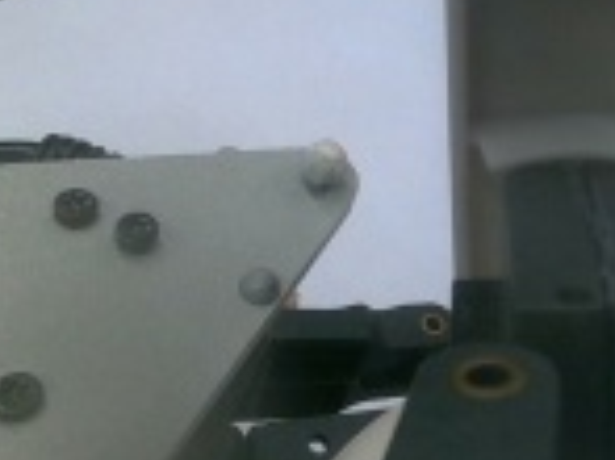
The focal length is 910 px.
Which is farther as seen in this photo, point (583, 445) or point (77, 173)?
point (77, 173)

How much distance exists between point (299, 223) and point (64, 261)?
0.025 metres

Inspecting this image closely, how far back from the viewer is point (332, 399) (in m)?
0.175

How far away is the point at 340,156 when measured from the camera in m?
0.111

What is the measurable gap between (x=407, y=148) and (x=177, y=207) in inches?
9.54

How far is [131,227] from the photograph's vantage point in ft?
0.338

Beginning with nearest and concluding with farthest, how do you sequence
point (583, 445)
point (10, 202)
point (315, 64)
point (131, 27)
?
1. point (583, 445)
2. point (10, 202)
3. point (315, 64)
4. point (131, 27)

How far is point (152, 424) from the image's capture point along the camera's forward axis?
0.296 ft

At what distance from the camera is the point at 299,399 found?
0.174 m

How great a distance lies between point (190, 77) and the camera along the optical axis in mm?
388

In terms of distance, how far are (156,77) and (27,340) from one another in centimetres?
30.8

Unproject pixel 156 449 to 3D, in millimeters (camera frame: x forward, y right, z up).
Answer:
(89, -13, -20)

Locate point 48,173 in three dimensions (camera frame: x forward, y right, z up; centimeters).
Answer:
(10.8, -2.8, 0.6)

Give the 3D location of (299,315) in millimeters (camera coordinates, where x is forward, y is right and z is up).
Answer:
(165, -1, -15)

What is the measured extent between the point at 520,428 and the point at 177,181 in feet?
0.191

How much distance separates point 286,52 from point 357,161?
7.8 centimetres

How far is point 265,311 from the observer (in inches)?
3.95

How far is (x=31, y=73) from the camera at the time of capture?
403mm

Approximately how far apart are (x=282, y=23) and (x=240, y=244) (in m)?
0.318

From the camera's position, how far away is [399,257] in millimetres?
305

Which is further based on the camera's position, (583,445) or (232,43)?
(232,43)

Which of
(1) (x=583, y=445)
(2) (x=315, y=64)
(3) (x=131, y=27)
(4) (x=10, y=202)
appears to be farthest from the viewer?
(3) (x=131, y=27)
